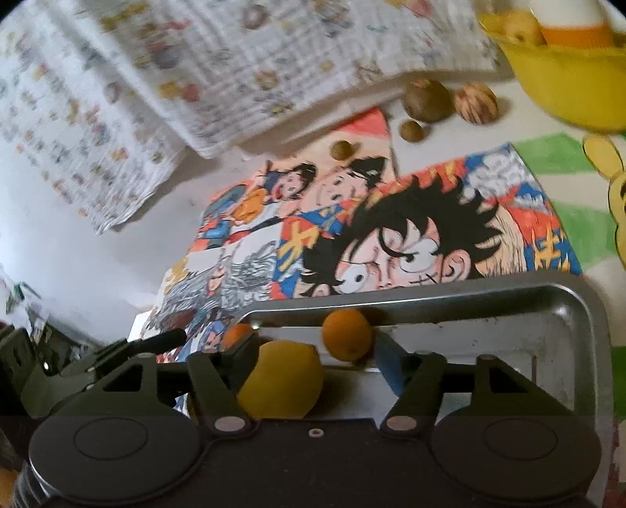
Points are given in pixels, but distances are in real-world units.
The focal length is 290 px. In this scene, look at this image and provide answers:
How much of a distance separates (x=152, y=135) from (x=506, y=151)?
0.50 meters

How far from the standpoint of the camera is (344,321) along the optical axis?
0.18m

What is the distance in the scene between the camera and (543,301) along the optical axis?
12.9 cm

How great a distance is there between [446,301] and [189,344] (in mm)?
279

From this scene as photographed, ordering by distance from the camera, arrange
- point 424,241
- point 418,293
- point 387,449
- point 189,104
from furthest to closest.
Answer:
point 189,104, point 424,241, point 418,293, point 387,449

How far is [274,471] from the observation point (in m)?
0.04

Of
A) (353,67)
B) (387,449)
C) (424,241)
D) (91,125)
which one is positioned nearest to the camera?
(387,449)

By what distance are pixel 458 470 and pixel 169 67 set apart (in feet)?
1.46

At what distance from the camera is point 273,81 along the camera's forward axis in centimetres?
32.0

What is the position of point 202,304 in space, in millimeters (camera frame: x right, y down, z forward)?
(-147, 46, 354)

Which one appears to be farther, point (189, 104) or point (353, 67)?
point (189, 104)

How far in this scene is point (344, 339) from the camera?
179 mm

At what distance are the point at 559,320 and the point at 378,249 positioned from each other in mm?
154

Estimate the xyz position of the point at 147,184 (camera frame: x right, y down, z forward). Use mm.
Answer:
(-348, -174, 511)

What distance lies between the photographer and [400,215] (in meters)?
0.25

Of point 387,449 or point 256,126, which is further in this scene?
point 256,126

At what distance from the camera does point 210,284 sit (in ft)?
1.23

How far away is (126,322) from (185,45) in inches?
63.77

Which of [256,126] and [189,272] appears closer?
[256,126]

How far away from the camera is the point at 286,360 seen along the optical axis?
0.17 meters

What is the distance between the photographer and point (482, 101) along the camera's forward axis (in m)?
0.23

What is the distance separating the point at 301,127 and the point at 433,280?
0.978 feet

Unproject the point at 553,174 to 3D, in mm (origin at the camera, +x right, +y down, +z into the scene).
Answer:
(196, -79, 173)
